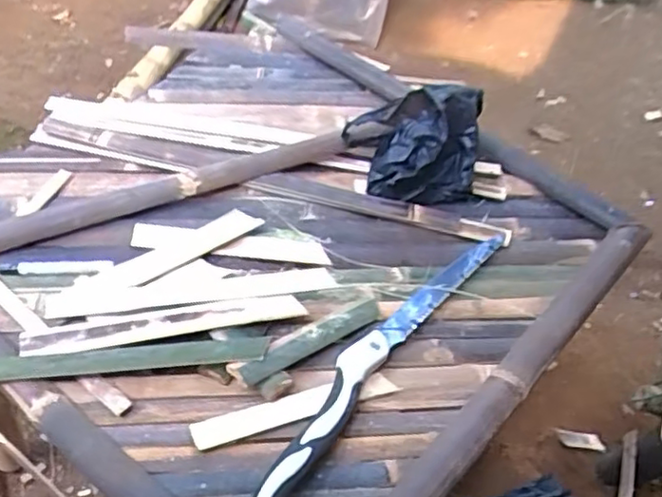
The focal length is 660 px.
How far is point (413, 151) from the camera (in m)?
0.933
